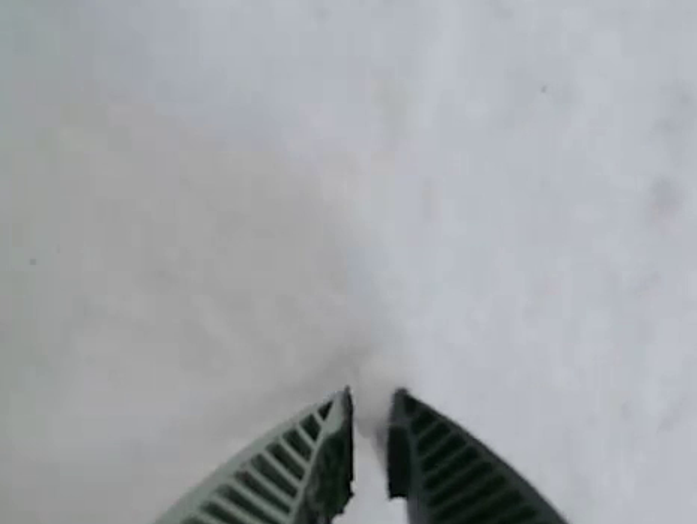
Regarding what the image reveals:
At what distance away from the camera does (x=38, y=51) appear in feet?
0.41

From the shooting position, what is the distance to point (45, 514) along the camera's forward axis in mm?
147

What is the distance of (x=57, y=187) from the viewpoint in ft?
0.43

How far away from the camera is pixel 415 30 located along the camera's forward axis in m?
0.12

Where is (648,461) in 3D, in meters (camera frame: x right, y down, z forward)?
(0.058, 0.039, 0.126)

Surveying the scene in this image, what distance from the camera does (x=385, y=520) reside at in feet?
0.45

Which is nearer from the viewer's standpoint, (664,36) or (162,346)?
(664,36)

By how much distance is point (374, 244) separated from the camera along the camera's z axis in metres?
0.12

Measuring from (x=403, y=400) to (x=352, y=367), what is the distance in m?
0.01

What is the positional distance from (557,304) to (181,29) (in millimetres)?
83

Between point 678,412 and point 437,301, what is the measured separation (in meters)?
0.05

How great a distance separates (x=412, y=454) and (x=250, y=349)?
4.1 centimetres

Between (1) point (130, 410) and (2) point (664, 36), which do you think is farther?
(1) point (130, 410)

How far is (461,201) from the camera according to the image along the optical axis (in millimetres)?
121

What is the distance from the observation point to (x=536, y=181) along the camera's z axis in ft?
0.39

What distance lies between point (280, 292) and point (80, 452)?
0.06 metres

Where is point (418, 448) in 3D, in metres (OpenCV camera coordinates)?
(0.011, 0.031, 0.109)

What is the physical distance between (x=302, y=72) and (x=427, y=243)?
37 mm

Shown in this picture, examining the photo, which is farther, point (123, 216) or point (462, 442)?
point (123, 216)

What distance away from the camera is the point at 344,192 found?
0.12 meters

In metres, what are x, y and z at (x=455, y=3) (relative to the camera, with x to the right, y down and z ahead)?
(0.018, -0.043, 0.115)
